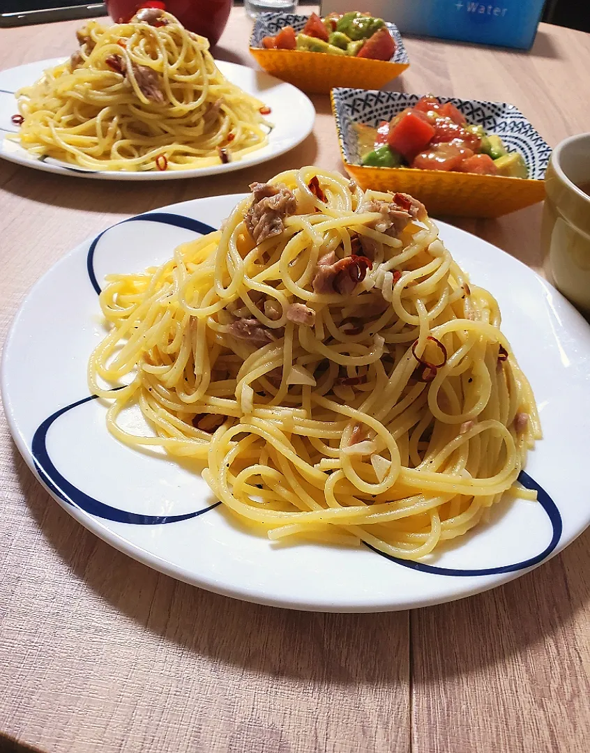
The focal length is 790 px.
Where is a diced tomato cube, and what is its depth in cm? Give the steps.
Location: (441, 157)
Edge pixels: (411, 162), (472, 152)
Size in the image = √((472 - 411)² + (162 - 152)²) = 62 px
True size ≈ 3.9 cm
Depth = focal length · true size / size in the image = 790 · 3.9 / 62 = 49.7 cm
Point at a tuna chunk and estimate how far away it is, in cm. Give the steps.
Location: (395, 213)
Edge pixels: (365, 210), (424, 208)
Size in the image = √((424 - 365)² + (210 - 208)²) = 59 px
True size ≈ 2.6 cm
Depth = focal length · true size / size in the image = 790 · 2.6 / 59 = 34.8 cm
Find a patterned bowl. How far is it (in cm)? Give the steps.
Location: (441, 182)
Edge pixels: (337, 128), (543, 182)
Size in the image = √((543 - 337)² + (182 - 128)²) = 213 px
True size ≈ 13.5 cm
Depth = focal length · true size / size in the image = 790 · 13.5 / 213 = 50.1 cm
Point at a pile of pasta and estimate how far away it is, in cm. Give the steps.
Location: (324, 369)
Edge pixels: (113, 275), (523, 459)
Size in the image = √((523 - 113)² + (459 - 275)²) = 449 px
True size ≈ 19.8 cm
Depth = focal length · true size / size in the image = 790 · 19.8 / 449 = 34.8 cm
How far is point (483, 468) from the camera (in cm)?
34.6
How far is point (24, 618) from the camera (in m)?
0.290
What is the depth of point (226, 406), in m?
0.353
